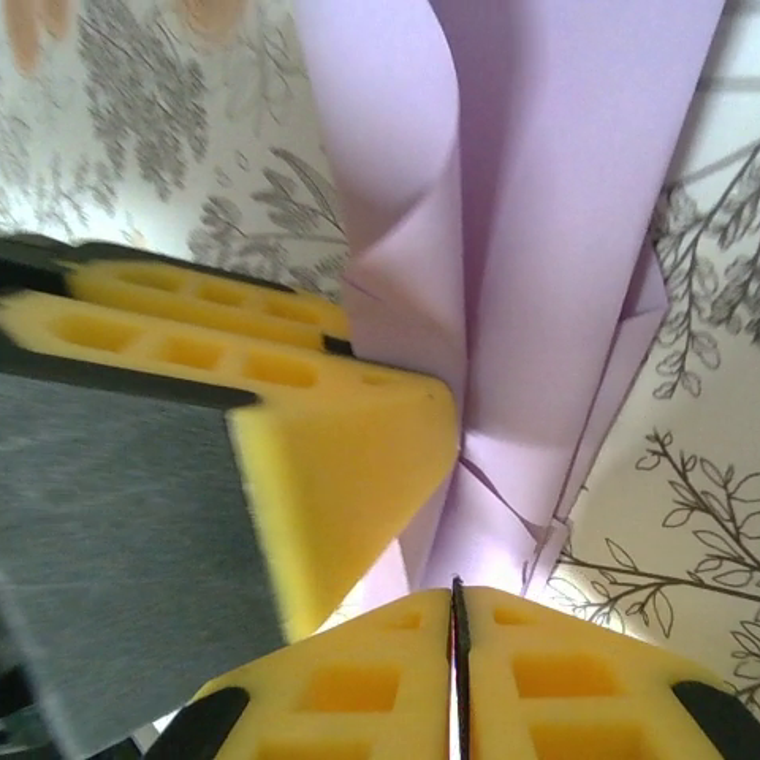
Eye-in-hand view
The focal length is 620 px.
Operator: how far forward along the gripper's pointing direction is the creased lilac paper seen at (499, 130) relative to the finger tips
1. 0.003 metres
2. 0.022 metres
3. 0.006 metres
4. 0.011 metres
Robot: 2
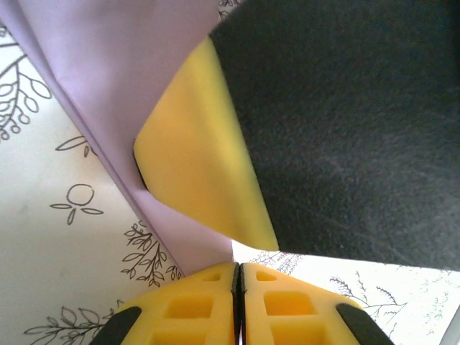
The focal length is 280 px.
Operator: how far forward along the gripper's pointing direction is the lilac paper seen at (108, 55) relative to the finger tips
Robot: 0.007 metres
